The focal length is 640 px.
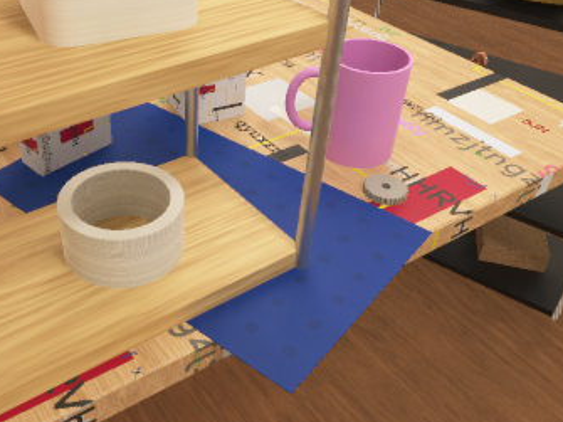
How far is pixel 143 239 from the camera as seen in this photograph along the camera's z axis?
1.469ft

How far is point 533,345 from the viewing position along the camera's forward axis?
5.178 ft

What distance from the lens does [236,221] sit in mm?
544

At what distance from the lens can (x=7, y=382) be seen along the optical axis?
395mm

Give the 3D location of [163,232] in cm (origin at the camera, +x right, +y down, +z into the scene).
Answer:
(-8.6, 1.6, 45.8)

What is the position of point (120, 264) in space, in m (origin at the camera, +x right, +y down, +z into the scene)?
(-0.117, 0.039, 0.455)

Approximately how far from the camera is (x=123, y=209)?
53.1 centimetres

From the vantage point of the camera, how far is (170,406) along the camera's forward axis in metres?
1.329

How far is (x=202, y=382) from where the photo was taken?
4.541ft

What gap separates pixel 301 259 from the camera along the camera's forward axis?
0.525m

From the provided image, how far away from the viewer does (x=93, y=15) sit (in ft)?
1.129
